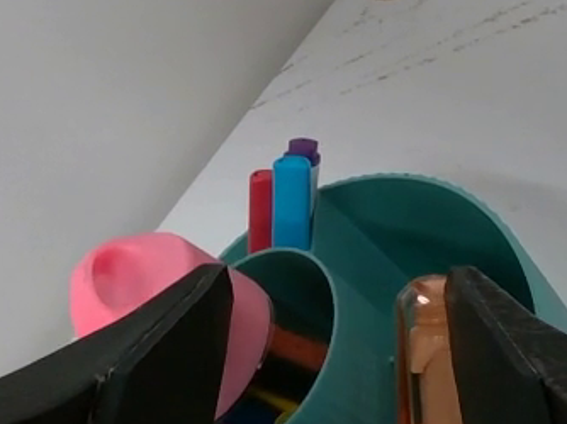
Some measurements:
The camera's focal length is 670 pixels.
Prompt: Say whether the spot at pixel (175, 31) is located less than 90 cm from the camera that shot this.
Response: yes

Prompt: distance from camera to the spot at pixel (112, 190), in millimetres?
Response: 494 mm

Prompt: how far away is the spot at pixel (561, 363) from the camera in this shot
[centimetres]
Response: 8.5 cm

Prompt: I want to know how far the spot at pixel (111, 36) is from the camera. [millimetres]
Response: 474 mm

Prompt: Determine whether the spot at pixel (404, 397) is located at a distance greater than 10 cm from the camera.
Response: yes

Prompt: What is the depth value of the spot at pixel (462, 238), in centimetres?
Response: 21.3 cm

